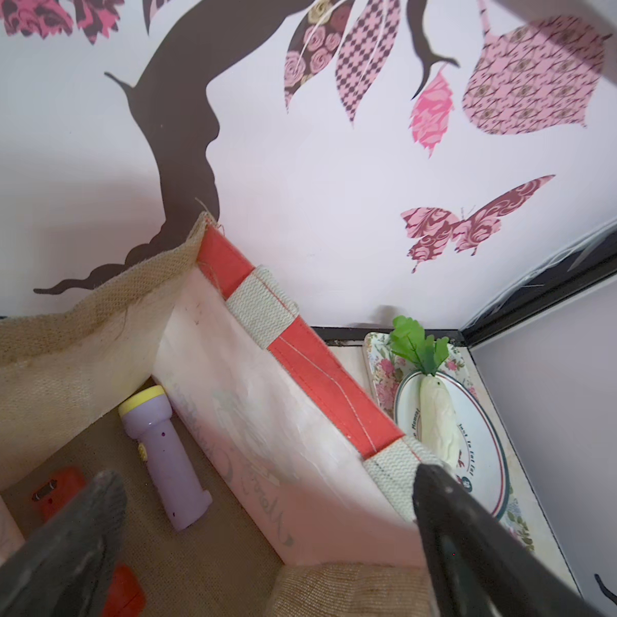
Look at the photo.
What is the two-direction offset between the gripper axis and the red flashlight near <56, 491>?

The in-plane displacement from the gripper axis to the red flashlight near <56, 491> amounts to 17.0 cm to the left and 16.9 cm down.

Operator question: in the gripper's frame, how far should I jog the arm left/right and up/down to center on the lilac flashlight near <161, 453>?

Move the gripper 9.6 cm to the left and 17.4 cm down.

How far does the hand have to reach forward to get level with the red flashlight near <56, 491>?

I'd say 11.8 cm.

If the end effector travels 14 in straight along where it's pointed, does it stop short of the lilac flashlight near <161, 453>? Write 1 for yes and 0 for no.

0

